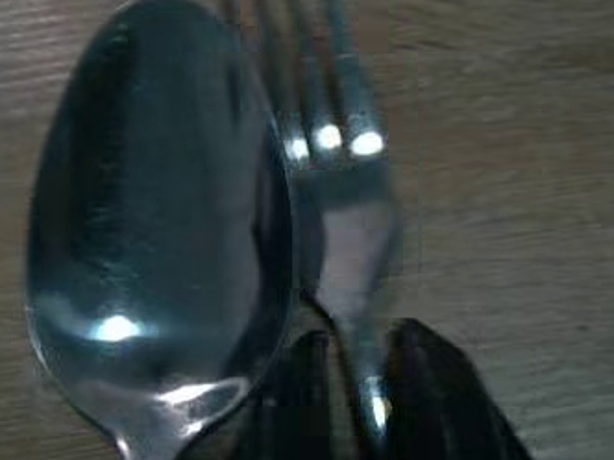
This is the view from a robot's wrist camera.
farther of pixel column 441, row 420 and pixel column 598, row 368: pixel column 598, row 368
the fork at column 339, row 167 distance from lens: 0.110 m
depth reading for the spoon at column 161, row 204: 0.099 m
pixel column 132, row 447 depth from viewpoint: 0.095 m
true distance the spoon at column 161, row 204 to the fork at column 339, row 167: 0.027 m
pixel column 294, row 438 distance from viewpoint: 0.080 m
